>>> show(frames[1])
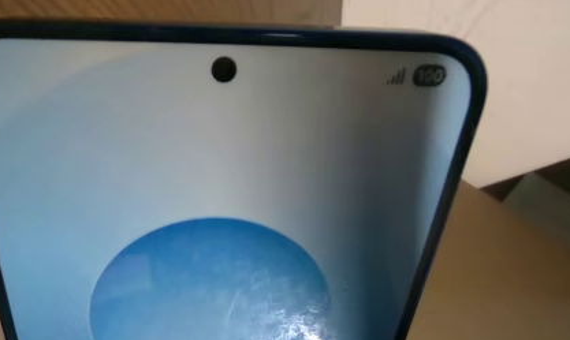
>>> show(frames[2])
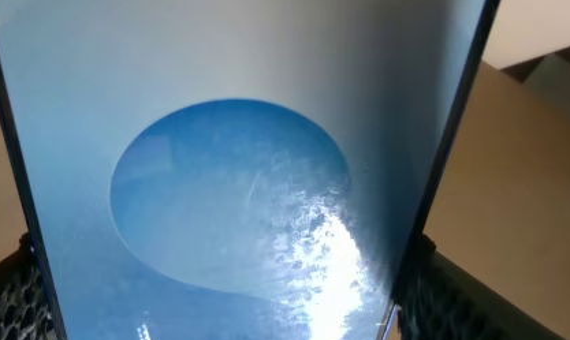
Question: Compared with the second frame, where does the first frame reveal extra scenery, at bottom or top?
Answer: Top.

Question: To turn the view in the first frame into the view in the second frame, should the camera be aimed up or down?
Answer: Down.

